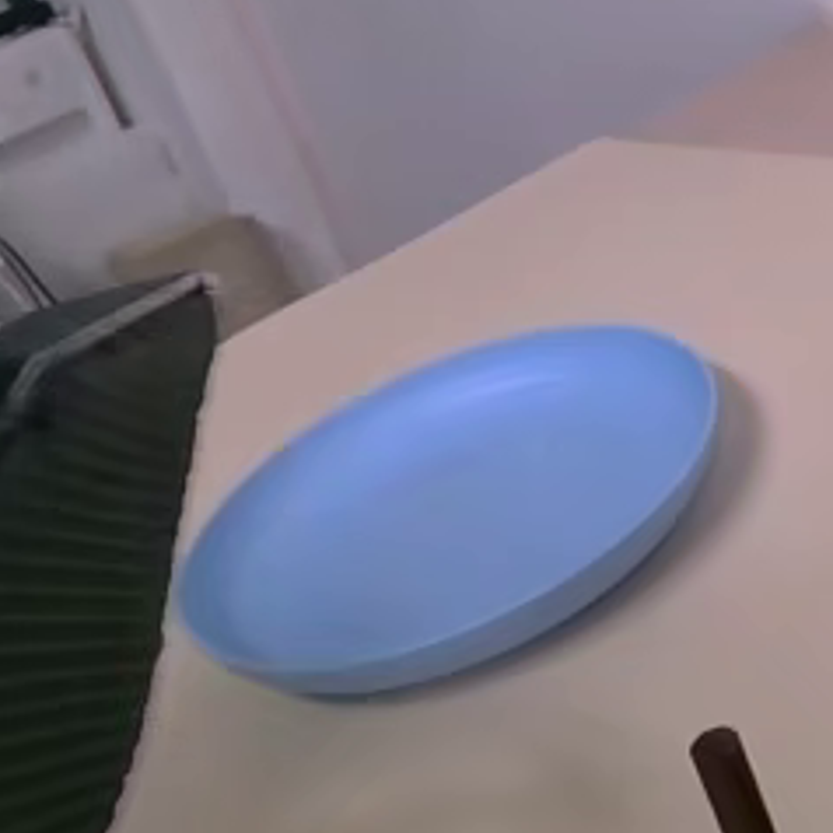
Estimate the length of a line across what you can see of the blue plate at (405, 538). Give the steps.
Physical span ≈ 18.8 cm
Opposite edges: (201, 641), (714, 384)
Span in pixels = sqrt((714 - 201)^2 + (641 - 384)^2) = 574 px
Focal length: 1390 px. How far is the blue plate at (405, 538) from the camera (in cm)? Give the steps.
Depth = focal length * physical span / span in pixels = 1390 * 18.8 / 574 = 45.5 cm
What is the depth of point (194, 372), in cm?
9.5
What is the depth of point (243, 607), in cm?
46.8
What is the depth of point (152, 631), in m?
0.085
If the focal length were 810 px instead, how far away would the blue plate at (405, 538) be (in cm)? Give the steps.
Depth = focal length * physical span / span in pixels = 810 * 18.8 / 574 = 26.5 cm
